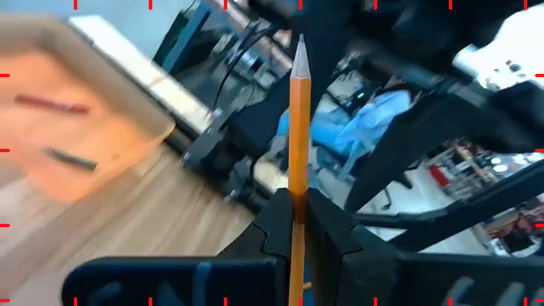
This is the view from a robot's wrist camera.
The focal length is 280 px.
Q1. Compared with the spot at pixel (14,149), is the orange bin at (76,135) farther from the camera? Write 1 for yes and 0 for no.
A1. 1

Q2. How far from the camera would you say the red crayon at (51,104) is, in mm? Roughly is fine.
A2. 418

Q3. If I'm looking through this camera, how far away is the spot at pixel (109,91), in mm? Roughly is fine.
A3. 492

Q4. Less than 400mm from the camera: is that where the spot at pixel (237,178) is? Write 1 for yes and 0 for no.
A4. 0

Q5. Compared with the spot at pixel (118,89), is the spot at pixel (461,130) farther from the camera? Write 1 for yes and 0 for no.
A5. 0

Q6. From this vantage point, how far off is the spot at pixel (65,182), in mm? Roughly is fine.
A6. 361

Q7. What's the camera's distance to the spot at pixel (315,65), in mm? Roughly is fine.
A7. 164

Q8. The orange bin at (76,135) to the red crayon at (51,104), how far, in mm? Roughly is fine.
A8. 64

